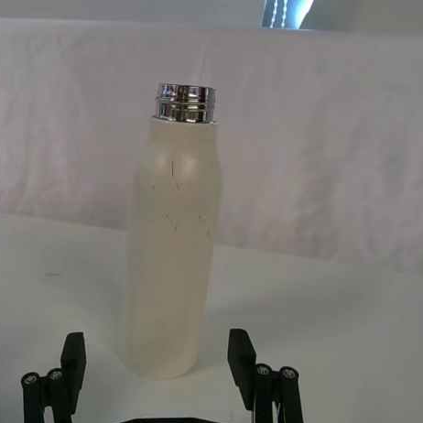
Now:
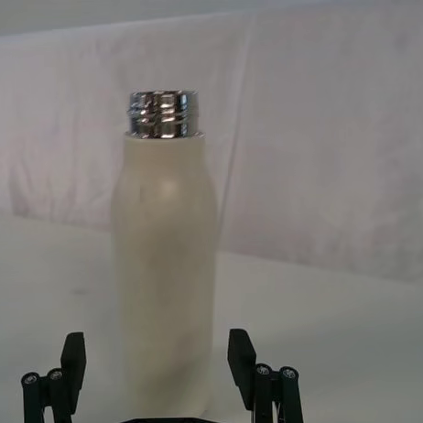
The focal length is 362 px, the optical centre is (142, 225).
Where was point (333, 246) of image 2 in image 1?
[265, 233]
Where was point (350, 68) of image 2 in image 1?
[283, 84]
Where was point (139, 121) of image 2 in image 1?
[168, 106]
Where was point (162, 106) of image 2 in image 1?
[189, 95]
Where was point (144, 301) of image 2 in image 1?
[160, 261]
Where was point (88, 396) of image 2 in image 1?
[87, 360]
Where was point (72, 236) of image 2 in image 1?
[26, 225]
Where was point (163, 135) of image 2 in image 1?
[187, 120]
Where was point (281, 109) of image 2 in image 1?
[227, 114]
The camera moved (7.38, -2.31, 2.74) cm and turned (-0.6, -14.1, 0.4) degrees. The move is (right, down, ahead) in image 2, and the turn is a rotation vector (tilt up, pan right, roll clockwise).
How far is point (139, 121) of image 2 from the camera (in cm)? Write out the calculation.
Match in image 1: (168, 106)
Lens distortion: small
Without the rotation = (168, 106) rotated by (0.6, 14.1, -0.4) degrees = (260, 95)
Parallax in x = 260 - 139 = 121 px
Pixels from centre = 260 - 142 = 118 px
Depth = (focal length * move right - pixels from centre * move ahead) / parallax = (362 * 7.38 - 118 * 2.74) / 121 = (2671.56 - 323.32) / 121 = 2348.24 / 121 = 19.4 cm
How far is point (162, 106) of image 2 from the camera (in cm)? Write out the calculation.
Match in image 1: (189, 95)
Lens distortion: small
Without the rotation = (189, 95) rotated by (0.6, 14.1, -0.4) degrees = (284, 81)
Parallax in x = 284 - 162 = 122 px
Pixels from centre = 284 - 142 = 142 px
Depth = (focal length * move right - pixels from centre * move ahead) / parallax = (362 * 7.38 - 142 * 2.74) / 122 = (2671.56 - 389.08) / 122 = 2282.48 / 122 = 18.7 cm
